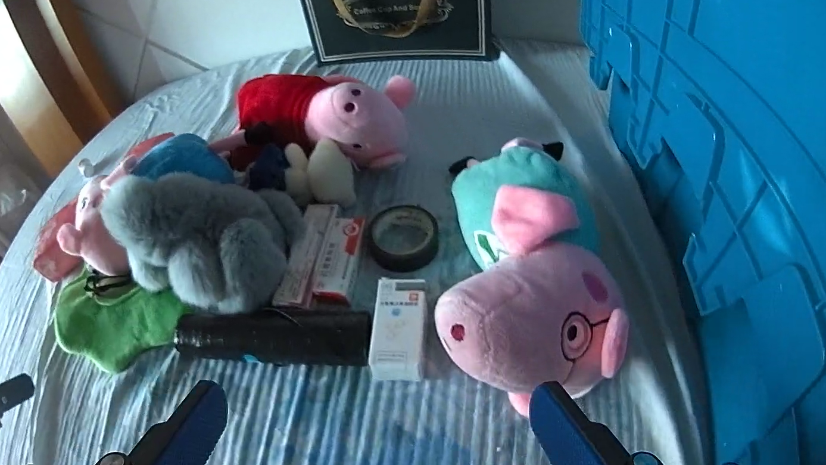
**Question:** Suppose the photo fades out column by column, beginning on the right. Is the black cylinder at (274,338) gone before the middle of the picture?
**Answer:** no

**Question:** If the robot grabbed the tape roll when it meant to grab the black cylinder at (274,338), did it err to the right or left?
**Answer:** right

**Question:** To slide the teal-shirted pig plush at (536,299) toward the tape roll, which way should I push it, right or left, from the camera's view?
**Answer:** left

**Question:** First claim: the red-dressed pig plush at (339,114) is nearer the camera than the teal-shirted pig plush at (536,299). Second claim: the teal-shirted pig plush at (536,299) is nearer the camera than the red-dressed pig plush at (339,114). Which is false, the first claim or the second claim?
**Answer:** the first claim

